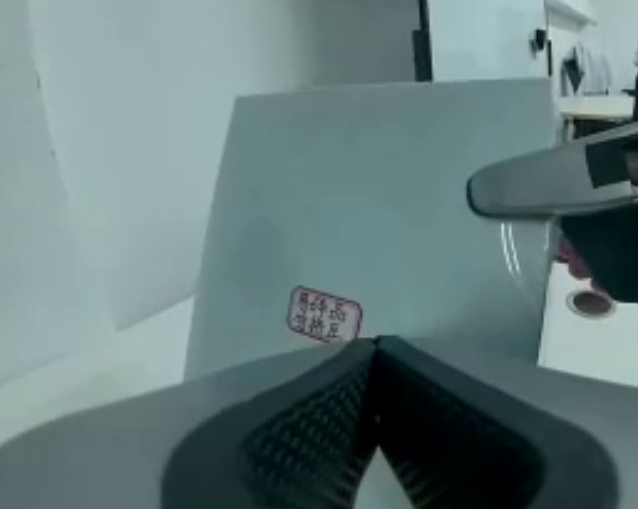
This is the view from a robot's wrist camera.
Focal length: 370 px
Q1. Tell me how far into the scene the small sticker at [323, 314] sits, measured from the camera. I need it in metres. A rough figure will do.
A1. 0.23 m.

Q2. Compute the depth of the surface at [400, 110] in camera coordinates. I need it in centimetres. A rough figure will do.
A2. Somewhere near 21 cm.

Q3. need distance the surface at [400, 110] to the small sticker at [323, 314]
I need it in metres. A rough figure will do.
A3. 0.13 m or so.

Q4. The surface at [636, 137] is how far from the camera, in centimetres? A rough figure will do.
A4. Its depth is about 12 cm.

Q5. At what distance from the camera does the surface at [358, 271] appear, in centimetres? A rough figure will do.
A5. 22 cm.

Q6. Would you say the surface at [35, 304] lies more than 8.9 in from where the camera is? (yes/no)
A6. yes

